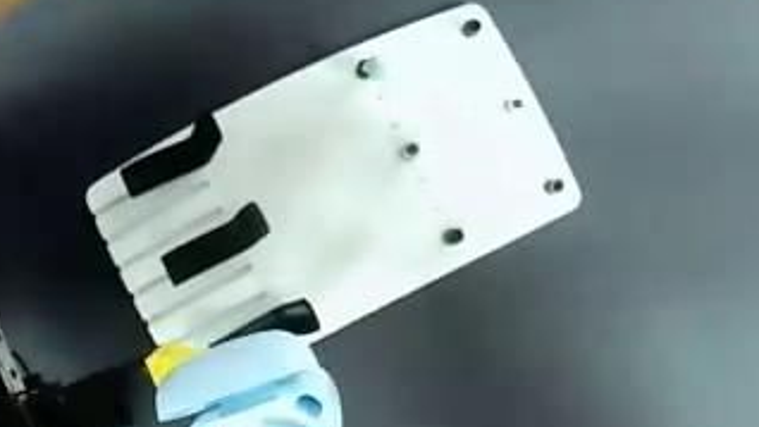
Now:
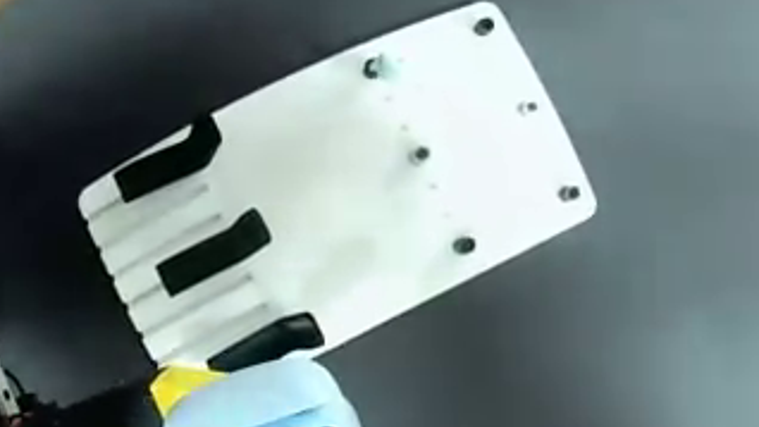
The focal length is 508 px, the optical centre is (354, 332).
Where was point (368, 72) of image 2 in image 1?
[360, 73]
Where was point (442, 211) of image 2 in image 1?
[432, 204]
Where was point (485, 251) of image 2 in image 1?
[473, 242]
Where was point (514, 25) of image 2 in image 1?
[500, 25]
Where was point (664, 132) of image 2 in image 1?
[649, 127]
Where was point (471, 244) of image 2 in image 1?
[459, 235]
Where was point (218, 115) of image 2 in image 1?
[218, 115]
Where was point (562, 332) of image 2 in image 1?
[548, 320]
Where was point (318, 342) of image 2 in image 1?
[313, 328]
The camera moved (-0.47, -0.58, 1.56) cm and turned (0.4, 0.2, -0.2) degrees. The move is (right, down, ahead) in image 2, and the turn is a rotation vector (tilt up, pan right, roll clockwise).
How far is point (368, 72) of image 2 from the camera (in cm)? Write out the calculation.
Match in image 1: (360, 73)
Lens distortion: too large to triangulate
Depth ≈ 27.4 cm
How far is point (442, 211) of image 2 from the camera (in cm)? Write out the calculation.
Match in image 1: (432, 204)
Lens distortion: small
Without the rotation = (432, 204) rotated by (-0.4, -0.2, 0.2) degrees = (430, 208)
Parallax in x = 430 − 442 = -12 px
Pixels from centre = 430 − 354 = 76 px
Depth = (focal length × move right − pixels from centre × move ahead) ÷ parallax = (508 × (-0.47) − 76 × 1.56) ÷ (-12) = (-238.76 − 118.56) ÷ (-12) = -357.32 ÷ (-12) = 29.8 cm
